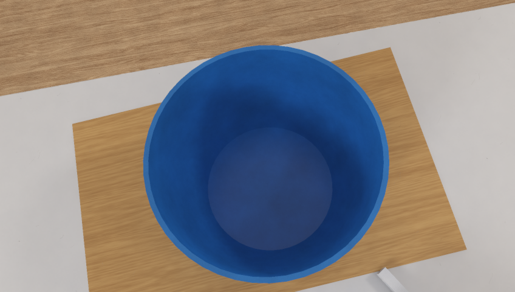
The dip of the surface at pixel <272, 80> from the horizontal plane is 83 deg.
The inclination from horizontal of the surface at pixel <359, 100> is 90 deg.
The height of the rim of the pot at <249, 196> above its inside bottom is 15.0 cm.
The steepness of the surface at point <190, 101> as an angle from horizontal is 88 deg.
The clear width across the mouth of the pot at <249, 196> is 21.8 cm.
